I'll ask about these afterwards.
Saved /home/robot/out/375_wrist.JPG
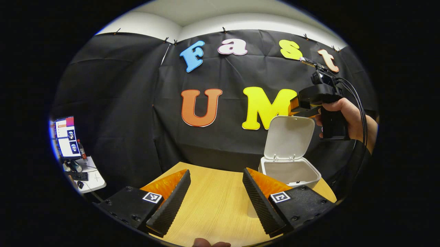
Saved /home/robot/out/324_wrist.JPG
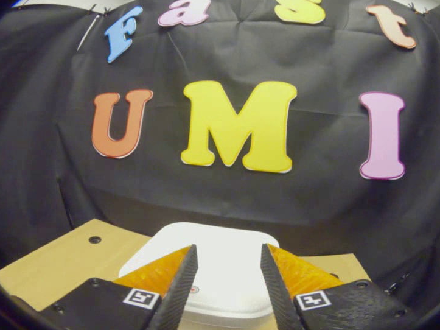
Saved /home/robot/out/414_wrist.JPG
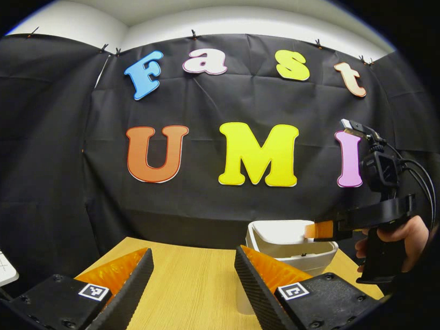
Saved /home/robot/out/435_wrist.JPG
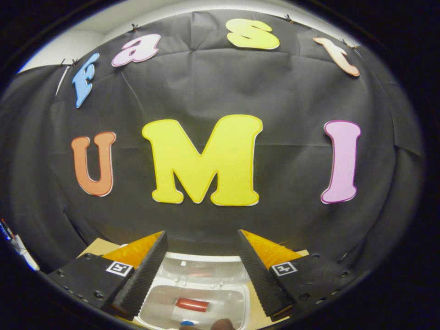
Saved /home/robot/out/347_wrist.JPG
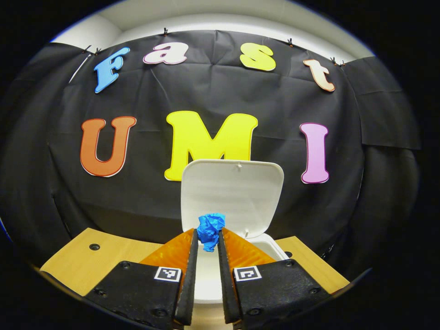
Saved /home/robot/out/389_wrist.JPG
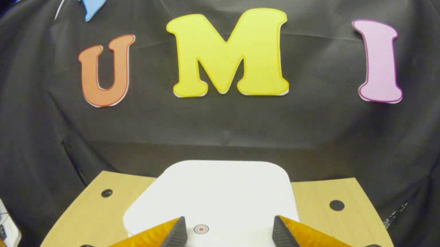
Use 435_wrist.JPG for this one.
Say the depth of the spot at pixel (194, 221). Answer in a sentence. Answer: It's about 17 in away.
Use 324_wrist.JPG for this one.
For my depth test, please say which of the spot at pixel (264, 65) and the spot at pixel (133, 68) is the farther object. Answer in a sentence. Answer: My answer is the spot at pixel (133, 68).
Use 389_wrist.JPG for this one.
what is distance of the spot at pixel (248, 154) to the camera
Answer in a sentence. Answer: The camera is 22 in from the spot at pixel (248, 154).
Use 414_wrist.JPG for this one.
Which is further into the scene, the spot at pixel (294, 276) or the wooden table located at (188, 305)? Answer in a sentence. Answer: The wooden table located at (188, 305), it's more distant.
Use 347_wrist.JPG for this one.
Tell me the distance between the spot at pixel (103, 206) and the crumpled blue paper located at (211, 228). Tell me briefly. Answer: About 28 in.
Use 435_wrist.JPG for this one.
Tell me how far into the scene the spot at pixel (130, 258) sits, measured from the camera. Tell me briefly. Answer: 3 in, roughly.
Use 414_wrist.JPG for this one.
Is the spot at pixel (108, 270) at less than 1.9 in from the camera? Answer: no
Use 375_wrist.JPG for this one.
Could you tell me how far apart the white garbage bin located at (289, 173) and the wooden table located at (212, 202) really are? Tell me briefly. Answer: Estimated: 17 in.
